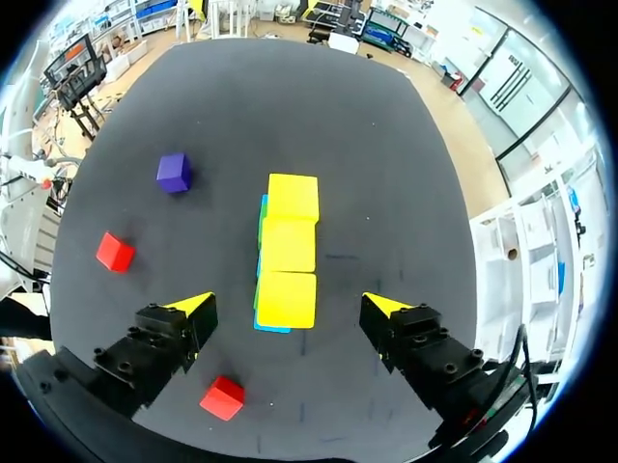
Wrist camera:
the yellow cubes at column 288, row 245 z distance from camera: 11.2 centimetres.
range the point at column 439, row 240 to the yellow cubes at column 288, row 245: 24.6 centimetres.
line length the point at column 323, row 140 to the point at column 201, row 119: 17.7 centimetres.
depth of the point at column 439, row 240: 23.9 centimetres.
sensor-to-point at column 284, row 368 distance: 16.2 centimetres.
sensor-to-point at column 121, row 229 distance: 17.5 centimetres.
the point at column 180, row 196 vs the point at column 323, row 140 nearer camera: The point at column 180, row 196.
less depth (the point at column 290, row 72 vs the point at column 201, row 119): The point at column 201, row 119.
